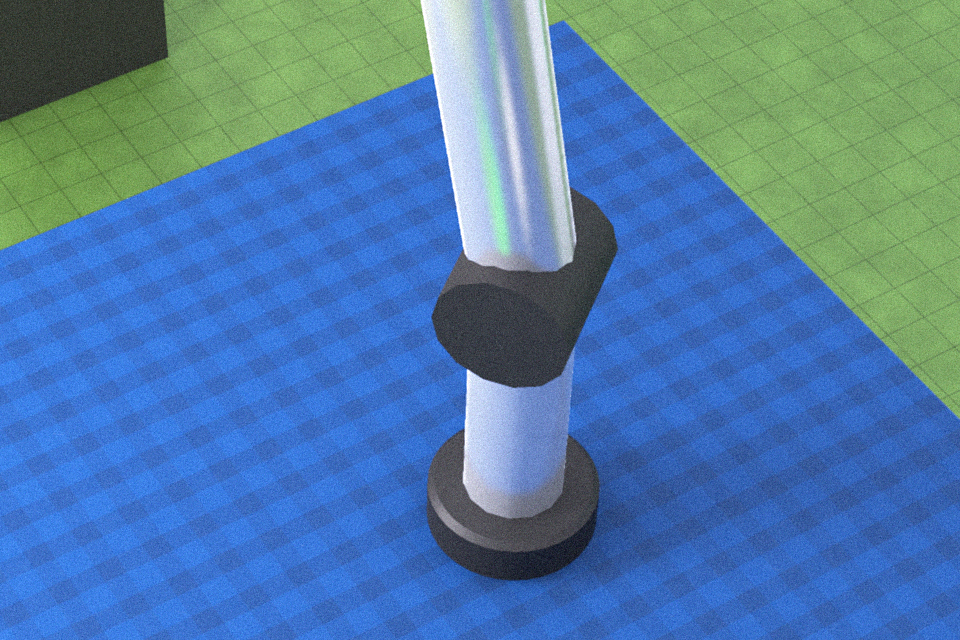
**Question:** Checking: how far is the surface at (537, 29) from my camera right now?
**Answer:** 1.22 m

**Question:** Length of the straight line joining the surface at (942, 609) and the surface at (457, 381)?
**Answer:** 0.32 m

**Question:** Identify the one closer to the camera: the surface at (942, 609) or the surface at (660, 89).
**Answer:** the surface at (942, 609)

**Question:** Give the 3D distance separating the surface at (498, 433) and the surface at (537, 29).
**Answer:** 0.28 m

